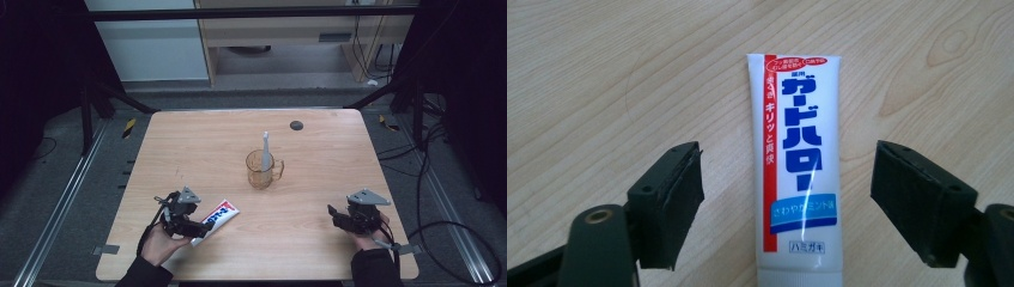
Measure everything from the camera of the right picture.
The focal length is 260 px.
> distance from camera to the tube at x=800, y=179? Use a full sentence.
In this image, the depth of the tube at x=800, y=179 is roughly 120 millimetres.
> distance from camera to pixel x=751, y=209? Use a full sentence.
In this image, the depth of pixel x=751, y=209 is roughly 148 millimetres.
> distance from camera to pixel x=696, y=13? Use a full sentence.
In this image, the depth of pixel x=696, y=13 is roughly 190 millimetres.
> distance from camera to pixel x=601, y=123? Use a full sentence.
In this image, the depth of pixel x=601, y=123 is roughly 162 millimetres.
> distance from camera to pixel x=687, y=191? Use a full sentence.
In this image, the depth of pixel x=687, y=191 is roughly 86 millimetres.
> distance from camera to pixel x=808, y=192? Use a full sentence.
In this image, the depth of pixel x=808, y=192 is roughly 118 millimetres.
